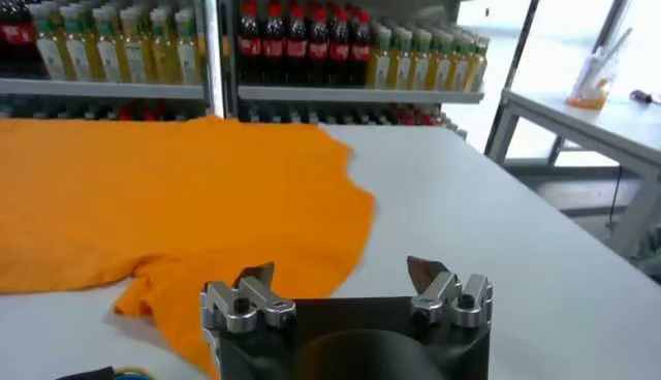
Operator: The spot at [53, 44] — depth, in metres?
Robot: 0.942 metres
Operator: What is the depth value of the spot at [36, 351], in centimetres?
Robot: 24.1 centimetres
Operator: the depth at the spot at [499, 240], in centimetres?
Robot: 39.7 centimetres
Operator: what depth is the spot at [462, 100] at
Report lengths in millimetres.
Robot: 1267 millimetres
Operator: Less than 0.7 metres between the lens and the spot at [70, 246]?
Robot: Yep
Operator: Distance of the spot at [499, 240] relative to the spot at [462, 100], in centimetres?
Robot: 99.8 centimetres
